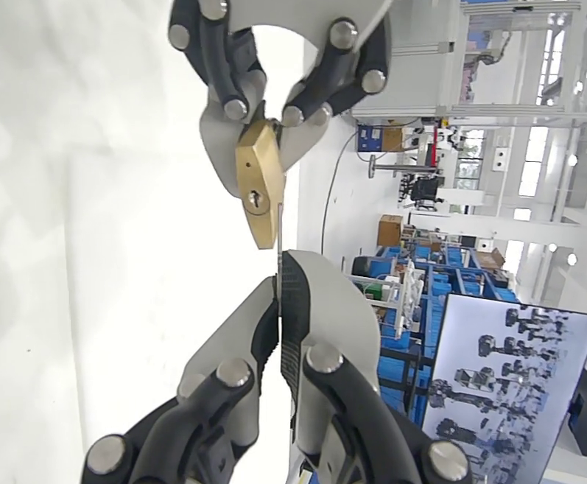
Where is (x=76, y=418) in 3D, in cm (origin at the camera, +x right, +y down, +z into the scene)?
(-14.9, 12.1, 21.6)

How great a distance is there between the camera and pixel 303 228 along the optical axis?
2.54 meters

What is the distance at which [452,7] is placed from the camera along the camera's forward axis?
2.50 meters

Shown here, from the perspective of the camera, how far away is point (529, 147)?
5.95 metres

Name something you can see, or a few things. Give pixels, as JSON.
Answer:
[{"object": "key", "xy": [279, 235]}, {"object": "lock", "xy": [259, 186]}]

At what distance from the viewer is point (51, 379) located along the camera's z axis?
19.9 cm

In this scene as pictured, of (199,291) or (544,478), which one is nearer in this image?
(199,291)

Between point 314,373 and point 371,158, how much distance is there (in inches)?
166.93

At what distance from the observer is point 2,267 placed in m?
0.17

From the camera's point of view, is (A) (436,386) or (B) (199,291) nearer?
(B) (199,291)

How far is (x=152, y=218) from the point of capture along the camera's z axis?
0.878ft

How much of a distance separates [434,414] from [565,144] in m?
5.73

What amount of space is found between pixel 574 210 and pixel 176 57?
7.26 m

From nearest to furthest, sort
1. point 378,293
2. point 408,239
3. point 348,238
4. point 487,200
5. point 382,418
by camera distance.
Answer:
point 382,418 < point 378,293 < point 348,238 < point 408,239 < point 487,200

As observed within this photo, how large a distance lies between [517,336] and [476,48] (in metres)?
2.05

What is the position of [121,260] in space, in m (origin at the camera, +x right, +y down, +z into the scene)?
(-0.122, 0.012, 0.243)

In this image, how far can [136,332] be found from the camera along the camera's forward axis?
26.3 centimetres

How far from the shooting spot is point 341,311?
101mm
